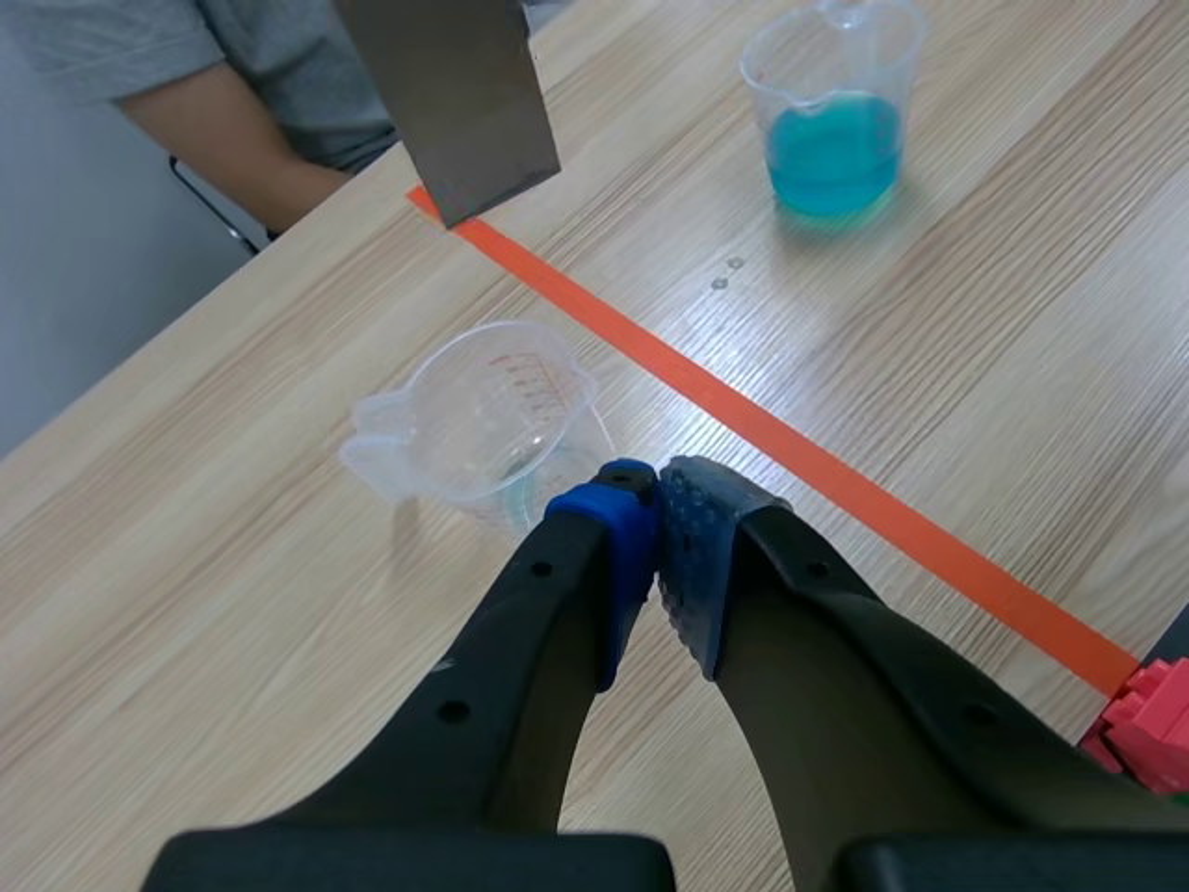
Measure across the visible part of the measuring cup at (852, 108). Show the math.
Physical size ≈ 8.0 cm
Edge pixels: (755, 108), (907, 108)
Apparent size = 907 − 755 = 152 px
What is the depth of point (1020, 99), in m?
0.445
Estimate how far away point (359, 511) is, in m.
0.426
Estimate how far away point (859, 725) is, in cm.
6.1
